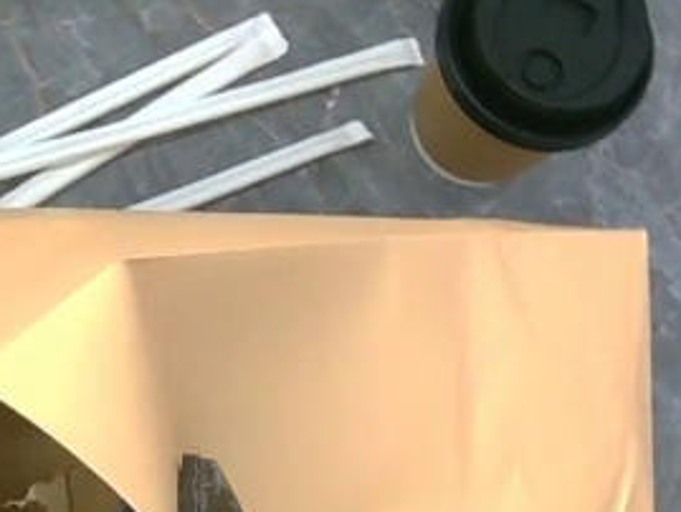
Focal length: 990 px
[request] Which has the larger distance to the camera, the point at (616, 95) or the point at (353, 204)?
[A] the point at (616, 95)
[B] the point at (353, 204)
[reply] [B]
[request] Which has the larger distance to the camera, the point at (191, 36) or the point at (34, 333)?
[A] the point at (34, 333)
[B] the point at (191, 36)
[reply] [B]
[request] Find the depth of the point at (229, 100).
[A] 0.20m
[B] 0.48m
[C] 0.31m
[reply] [B]
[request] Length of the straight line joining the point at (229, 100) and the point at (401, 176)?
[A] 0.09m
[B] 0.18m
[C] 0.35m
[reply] [A]
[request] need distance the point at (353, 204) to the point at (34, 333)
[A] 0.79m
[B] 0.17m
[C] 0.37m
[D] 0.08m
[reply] [C]
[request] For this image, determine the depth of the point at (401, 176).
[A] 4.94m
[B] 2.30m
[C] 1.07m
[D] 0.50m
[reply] [D]
